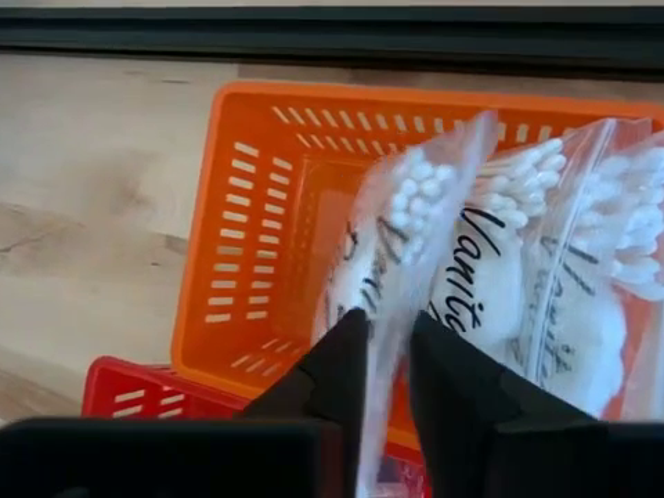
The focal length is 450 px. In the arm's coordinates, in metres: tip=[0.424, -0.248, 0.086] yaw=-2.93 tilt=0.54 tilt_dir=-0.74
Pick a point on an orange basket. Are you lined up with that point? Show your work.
Orange basket: at (298, 136)
Spot straight below the gripper: (437, 308)
Gap right in the picture ~ -0.056 m
Gap up in the picture ~ 0.074 m
Picture right, in the arm's axes = (cos(yaw), sin(yaw)) = (cos(-2.93), sin(-2.93)) = (-0.978, -0.210)
Picture up, in the arm's axes = (-sin(yaw), cos(yaw)) = (0.210, -0.978)
Move = gap right * picture right + gap up * picture up = -0.056 * (-0.978, -0.210) + 0.074 * (0.210, -0.978) = (0.070, -0.061) m
Goal = tip + move = (0.424, -0.248) + (0.070, -0.061) = (0.494, -0.309) m
Distance to move = sqrt(0.070**2 + (-0.061)**2) = 0.093 m
Lined up (within 0.02 m)? 0.093 >= 0.02, so no
